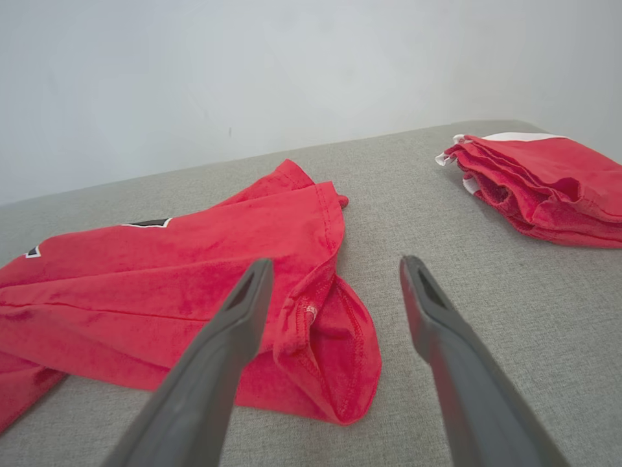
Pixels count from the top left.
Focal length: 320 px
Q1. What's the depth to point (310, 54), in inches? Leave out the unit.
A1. 21.9

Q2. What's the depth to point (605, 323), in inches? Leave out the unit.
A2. 6.7

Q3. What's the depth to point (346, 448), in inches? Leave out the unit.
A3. 6.0

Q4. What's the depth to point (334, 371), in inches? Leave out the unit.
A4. 7.0

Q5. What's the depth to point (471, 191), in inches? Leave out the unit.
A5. 11.2

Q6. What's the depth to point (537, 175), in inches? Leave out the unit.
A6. 8.6

